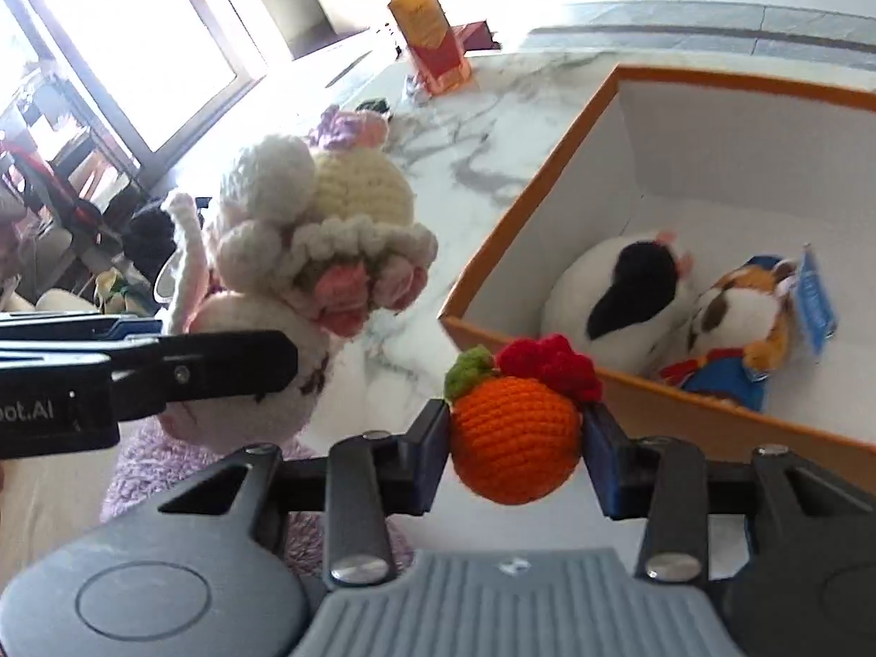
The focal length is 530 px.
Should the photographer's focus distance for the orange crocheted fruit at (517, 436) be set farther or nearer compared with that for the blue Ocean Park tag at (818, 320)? nearer
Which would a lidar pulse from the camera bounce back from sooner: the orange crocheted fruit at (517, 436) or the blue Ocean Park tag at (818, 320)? the orange crocheted fruit
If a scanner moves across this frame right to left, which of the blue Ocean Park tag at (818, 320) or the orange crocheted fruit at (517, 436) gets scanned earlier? the blue Ocean Park tag
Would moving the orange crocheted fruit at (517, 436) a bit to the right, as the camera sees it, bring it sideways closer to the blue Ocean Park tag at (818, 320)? yes
